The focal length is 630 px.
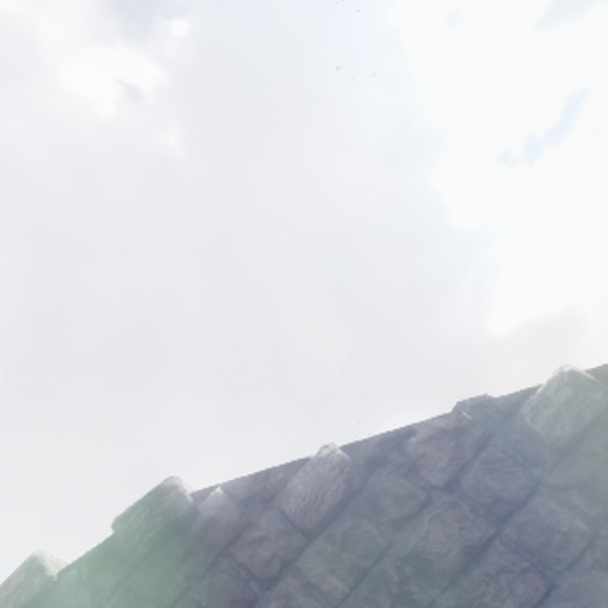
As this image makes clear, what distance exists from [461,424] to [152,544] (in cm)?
265

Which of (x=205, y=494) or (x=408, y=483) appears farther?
(x=205, y=494)

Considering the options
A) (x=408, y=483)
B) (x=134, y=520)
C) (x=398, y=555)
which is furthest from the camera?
(x=134, y=520)

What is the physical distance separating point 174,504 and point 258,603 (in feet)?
3.54

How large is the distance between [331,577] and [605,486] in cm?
202

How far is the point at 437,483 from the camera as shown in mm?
4677

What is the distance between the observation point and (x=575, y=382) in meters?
4.79

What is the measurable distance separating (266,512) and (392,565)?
1070 millimetres

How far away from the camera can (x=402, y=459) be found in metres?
4.85

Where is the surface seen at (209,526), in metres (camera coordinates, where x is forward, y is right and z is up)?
(4.92, -0.78, -1.85)

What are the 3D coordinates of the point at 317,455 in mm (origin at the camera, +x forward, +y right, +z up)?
(4980, 97, -1262)

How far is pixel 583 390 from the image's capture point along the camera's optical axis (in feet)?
15.6

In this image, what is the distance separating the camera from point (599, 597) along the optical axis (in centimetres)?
401

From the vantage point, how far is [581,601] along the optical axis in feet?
13.2

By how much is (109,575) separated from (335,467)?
82.8 inches

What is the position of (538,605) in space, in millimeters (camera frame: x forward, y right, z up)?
(4057, 1535, -2019)

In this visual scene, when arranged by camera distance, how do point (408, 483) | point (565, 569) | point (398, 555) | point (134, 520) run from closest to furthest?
point (565, 569) → point (398, 555) → point (408, 483) → point (134, 520)

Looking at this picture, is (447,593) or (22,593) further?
(22,593)

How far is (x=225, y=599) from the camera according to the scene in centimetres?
456

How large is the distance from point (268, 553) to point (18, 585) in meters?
2.29

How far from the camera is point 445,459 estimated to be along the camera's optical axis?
4765 millimetres

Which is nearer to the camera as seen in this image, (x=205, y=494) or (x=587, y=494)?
(x=587, y=494)

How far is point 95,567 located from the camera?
4.98 meters
